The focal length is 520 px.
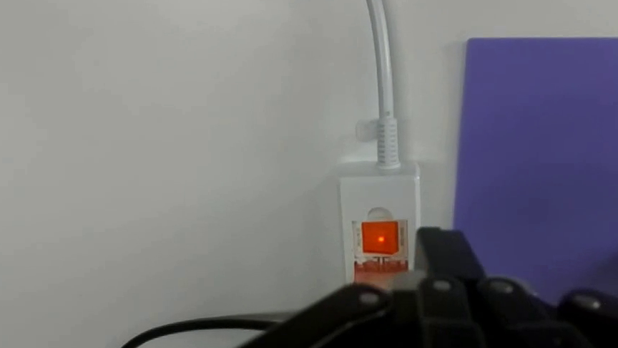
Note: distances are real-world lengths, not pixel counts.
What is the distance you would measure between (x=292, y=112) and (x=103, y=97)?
126mm

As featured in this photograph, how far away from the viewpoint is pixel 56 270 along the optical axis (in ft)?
1.306

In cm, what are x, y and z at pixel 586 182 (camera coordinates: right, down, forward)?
(17.6, 0.5, 32.1)

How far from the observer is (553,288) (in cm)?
34.1

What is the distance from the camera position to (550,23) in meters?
0.304

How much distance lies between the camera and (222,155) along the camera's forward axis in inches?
14.00

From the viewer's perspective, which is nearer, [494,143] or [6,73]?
[494,143]

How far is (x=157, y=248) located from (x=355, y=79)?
7.23 inches

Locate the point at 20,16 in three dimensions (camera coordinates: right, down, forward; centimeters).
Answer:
(-18.1, -9.9, 35.4)

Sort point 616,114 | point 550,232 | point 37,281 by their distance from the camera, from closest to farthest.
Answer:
point 616,114 → point 550,232 → point 37,281

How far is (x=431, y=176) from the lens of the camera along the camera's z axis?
33.7 cm

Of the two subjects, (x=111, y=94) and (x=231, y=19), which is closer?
(x=231, y=19)

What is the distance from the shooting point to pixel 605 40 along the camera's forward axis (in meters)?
0.301

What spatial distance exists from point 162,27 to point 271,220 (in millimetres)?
140

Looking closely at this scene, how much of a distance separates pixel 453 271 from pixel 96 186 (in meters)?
0.304

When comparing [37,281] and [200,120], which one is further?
[37,281]

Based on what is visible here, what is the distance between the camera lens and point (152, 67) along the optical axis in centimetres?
34.9

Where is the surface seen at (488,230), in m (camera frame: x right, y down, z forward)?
(0.119, 0.037, 0.339)

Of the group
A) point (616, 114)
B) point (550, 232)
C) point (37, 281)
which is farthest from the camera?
point (37, 281)

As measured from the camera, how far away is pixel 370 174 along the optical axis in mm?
313

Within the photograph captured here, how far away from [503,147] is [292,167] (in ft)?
0.449

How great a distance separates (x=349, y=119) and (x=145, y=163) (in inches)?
5.59

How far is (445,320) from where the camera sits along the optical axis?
0.342 ft
